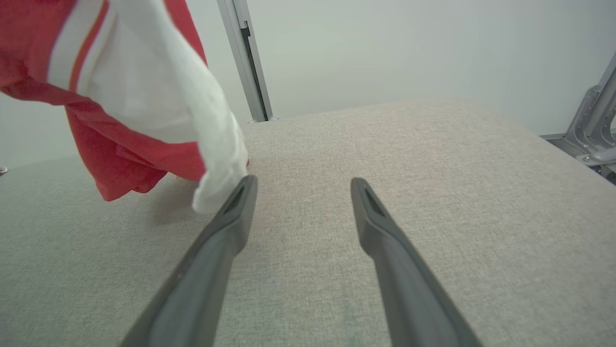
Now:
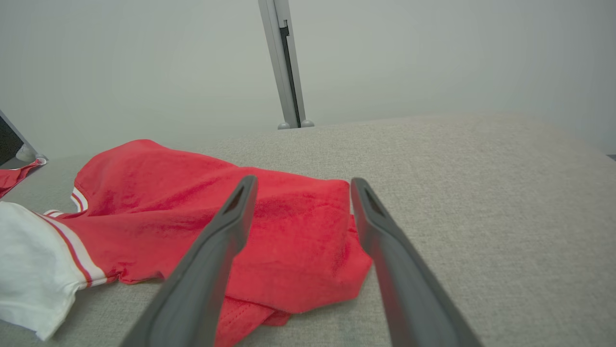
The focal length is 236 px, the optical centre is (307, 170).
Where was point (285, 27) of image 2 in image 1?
[245, 28]
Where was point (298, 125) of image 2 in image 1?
[265, 120]
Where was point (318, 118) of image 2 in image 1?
[284, 114]
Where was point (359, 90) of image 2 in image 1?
[321, 86]
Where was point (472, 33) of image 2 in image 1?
[418, 30]
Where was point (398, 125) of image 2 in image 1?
[350, 113]
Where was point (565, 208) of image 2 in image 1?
[478, 169]
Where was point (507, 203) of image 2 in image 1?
[431, 168]
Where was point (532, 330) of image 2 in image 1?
[440, 260]
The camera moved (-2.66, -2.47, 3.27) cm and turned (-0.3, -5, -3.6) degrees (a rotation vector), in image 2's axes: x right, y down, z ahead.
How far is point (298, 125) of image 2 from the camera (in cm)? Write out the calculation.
Match in image 1: (265, 120)
Lens distortion: small
Without the rotation = (265, 120) rotated by (0.3, 5, 3.6) degrees = (289, 117)
Parallax in x = 289 − 298 = -9 px, too small to triangulate
Depth ≈ 73.4 cm
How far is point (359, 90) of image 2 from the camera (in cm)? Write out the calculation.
Match in image 1: (321, 86)
Lens distortion: small
Without the rotation = (321, 86) rotated by (0.3, 5, 3.6) degrees = (347, 85)
Parallax in x = 347 − 359 = -12 px
Pixels from centre = 347 − 307 = 40 px
Depth = (focal length × move right − pixels from centre × move ahead) / parallax = (236 × (-2.66) − 40 × 3.27) / (-12) = (-627.76 − 130.8) / (-12) = -758.56 / (-12) = 63.2 cm
